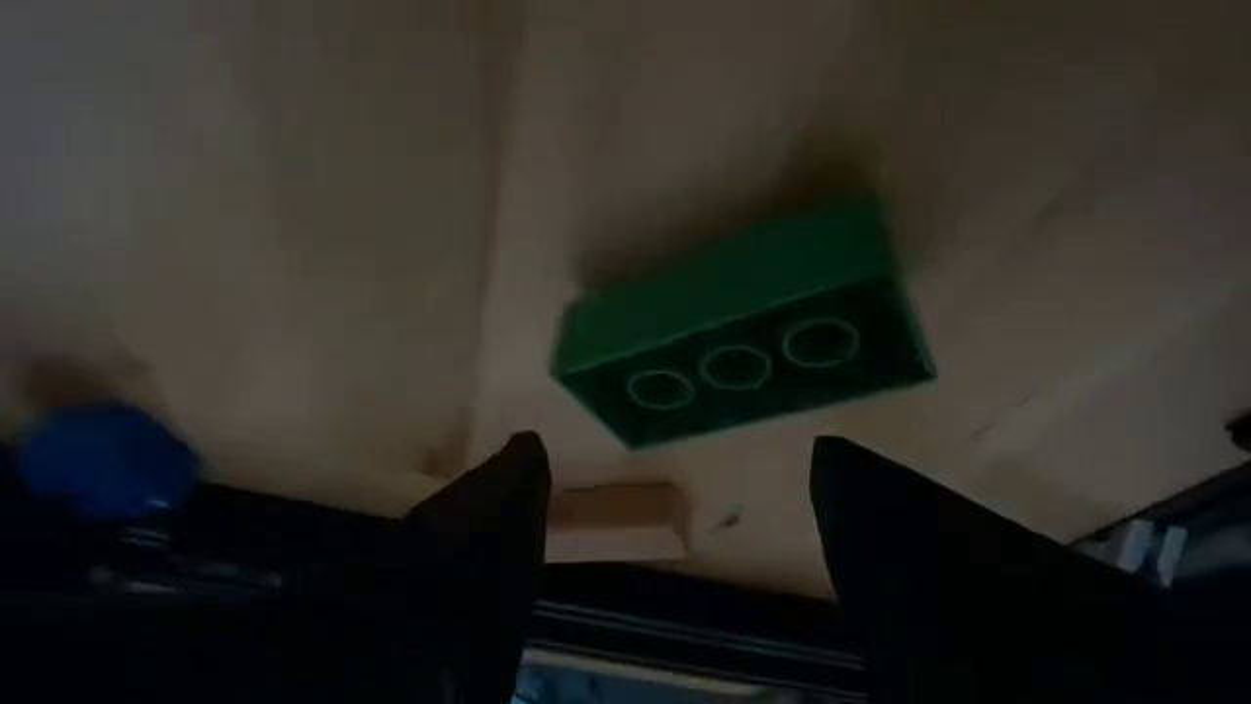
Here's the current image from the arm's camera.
To make the tan block located at column 616, row 519 as far from the camera as the green studded brick located at column 743, row 337, which way would the tan block located at column 616, row 519 need to move, toward the camera or away from the camera?
a) toward the camera
b) away from the camera
Answer: a) toward the camera
In a camera frame with z pointing forward, is the z-offset from the tan block located at column 616, row 519 to the green studded brick located at column 743, row 337 negative or positive?
a) positive
b) negative
Answer: b) negative
